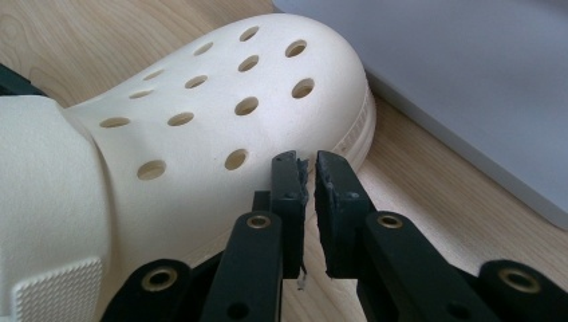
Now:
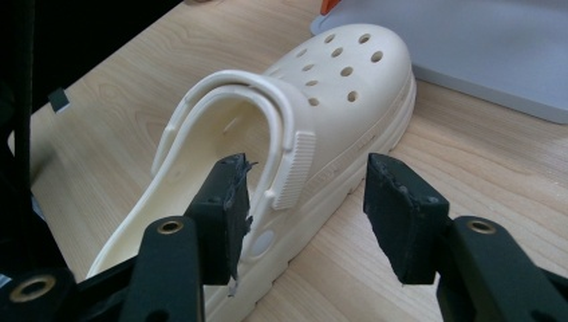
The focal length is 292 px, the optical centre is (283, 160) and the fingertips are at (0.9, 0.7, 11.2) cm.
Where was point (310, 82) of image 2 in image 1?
[180, 116]
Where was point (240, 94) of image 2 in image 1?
out of view
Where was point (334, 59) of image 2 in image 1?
[239, 76]
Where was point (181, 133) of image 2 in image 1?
out of view
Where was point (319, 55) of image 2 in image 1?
[223, 62]
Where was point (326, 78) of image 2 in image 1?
[209, 112]
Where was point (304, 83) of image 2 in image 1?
[169, 118]
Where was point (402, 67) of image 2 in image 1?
[343, 111]
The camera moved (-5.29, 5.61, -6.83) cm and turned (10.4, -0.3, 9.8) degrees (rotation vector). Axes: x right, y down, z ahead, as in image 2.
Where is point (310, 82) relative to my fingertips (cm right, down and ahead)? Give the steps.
In image 1: (180, 116)
Lens distortion: small
With the camera's turn undone = (180, 116) rotated by (-10.4, 0.3, -9.8) degrees = (181, 187)
Disparity in x = 181 - 310 = -129 px
Pixels from centre = 181 - 283 = -102 px
Depth = (focal length * move right - pixels from centre * move ahead) / disparity = (292 * (-5.29) - (-102) * (-6.83)) / (-129) = (-1544.68 - 696.66) / (-129) = -2241.34 / (-129) = 17.4 cm
Right of the camera = (x - centre x) * depth / focal length = (310 - 283) * 17.4 / 292 = 1.6 cm
Down from the camera = (y - centre y) * depth / focal length = (82 - 160) * 17.4 / 292 = -4.6 cm
From the fingertips = (right, down, depth) - fingertips = (1.6, -4.6, 17.4) - (0.9, 0.7, 11.2) = (0.7, -5.3, 6.2) cm
Is that point where the fingertips would close? no
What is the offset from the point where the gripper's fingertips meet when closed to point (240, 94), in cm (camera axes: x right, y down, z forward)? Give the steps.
In image 1: out of view, so can't triangulate
Depth ~ 14.2 cm
Right of the camera = (x - centre x) * depth / focal length = (240 - 283) * 14.2 / 292 = -2.1 cm
Down from the camera = (y - centre y) * depth / focal length = (94 - 160) * 14.2 / 292 = -3.2 cm
From the fingertips = (right, down, depth) - fingertips = (-2.1, -3.2, 14.2) - (0.9, 0.7, 11.2) = (-3.0, -3.9, 3.0) cm
Is that point where the fingertips would close? no
